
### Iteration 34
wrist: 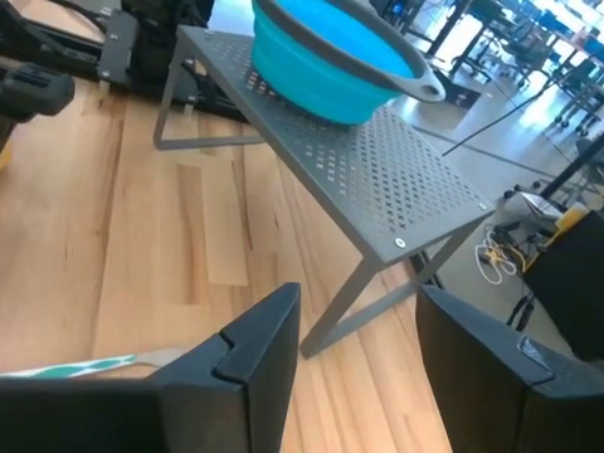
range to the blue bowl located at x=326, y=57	0.3 m.

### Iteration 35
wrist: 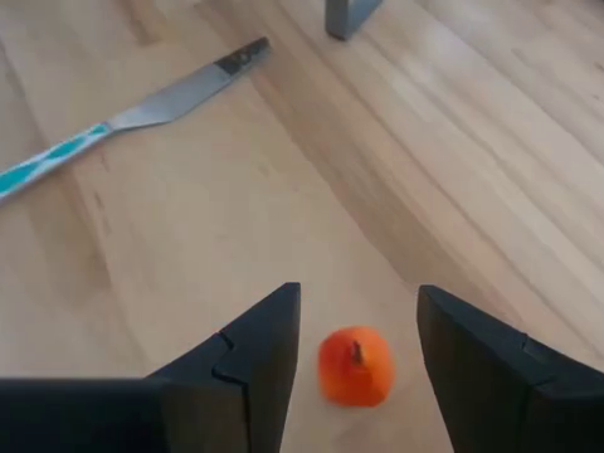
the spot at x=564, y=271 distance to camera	0.2 m.
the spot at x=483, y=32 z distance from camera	0.3 m.

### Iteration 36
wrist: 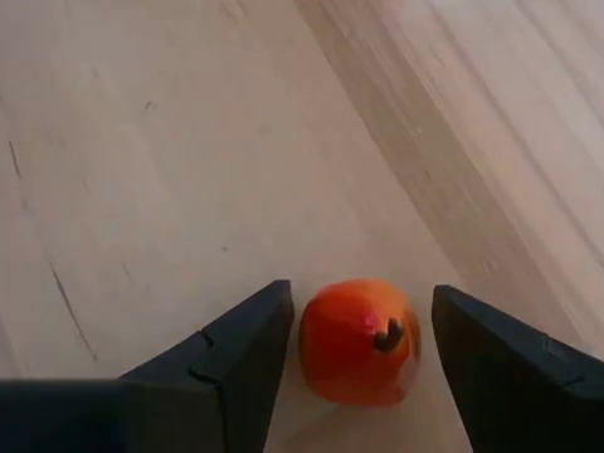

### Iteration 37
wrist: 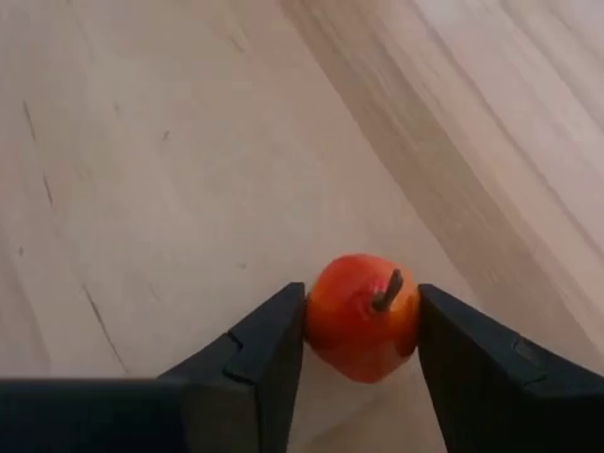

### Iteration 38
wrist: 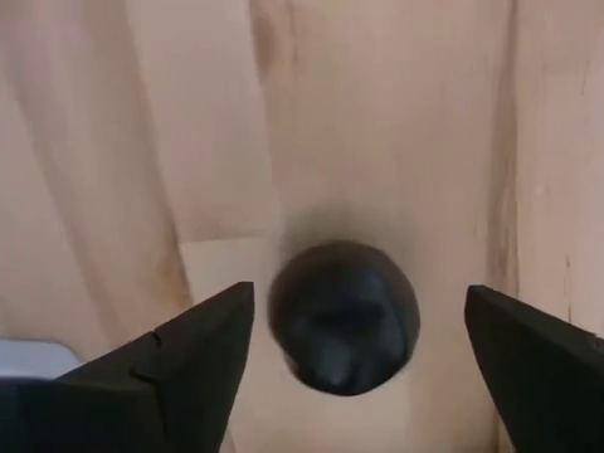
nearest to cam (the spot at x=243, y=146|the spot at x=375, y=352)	The spot at x=375, y=352.

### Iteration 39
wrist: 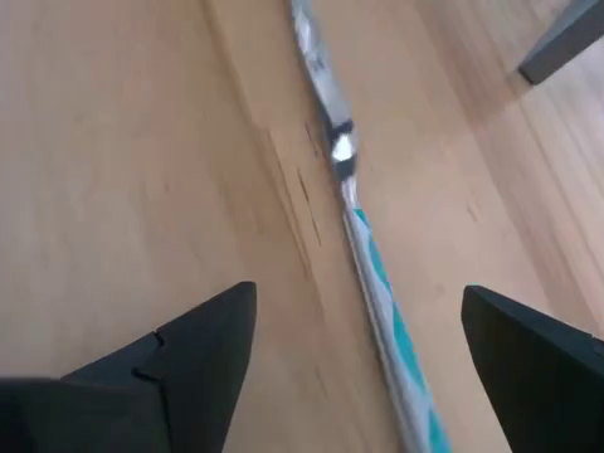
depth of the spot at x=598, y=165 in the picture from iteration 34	2.9 m.
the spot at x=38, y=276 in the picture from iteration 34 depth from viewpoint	0.3 m.
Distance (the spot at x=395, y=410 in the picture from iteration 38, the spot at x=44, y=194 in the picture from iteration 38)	0.2 m.
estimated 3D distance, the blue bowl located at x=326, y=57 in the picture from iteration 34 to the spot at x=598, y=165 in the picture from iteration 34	3.5 m.
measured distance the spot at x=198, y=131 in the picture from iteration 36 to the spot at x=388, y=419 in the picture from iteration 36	0.1 m.
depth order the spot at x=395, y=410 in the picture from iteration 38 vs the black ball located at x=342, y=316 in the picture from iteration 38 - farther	The spot at x=395, y=410 in the picture from iteration 38.
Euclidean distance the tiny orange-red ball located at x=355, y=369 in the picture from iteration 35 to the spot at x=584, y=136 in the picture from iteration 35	0.2 m.
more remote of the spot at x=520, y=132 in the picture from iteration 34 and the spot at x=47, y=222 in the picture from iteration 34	The spot at x=520, y=132 in the picture from iteration 34.
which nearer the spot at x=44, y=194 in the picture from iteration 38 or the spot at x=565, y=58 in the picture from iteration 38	The spot at x=565, y=58 in the picture from iteration 38.
